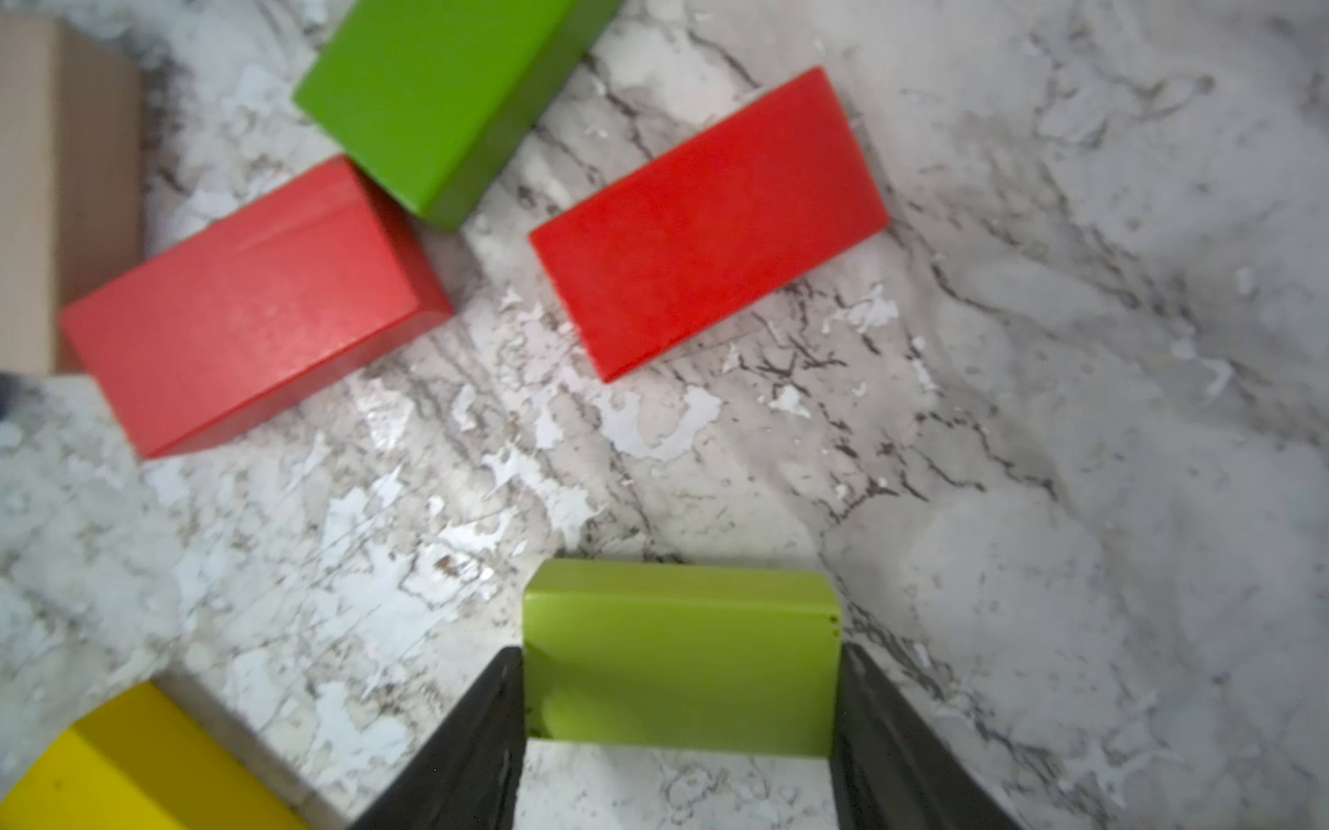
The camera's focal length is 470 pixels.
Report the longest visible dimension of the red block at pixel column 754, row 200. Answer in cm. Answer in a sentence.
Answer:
It comes to about 5.9 cm.
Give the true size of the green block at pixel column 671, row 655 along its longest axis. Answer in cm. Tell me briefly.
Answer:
Somewhere around 6.0 cm.
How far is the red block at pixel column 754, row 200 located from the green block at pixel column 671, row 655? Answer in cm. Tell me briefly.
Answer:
roughly 8.1 cm
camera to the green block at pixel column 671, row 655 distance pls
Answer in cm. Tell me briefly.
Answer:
8.8 cm.
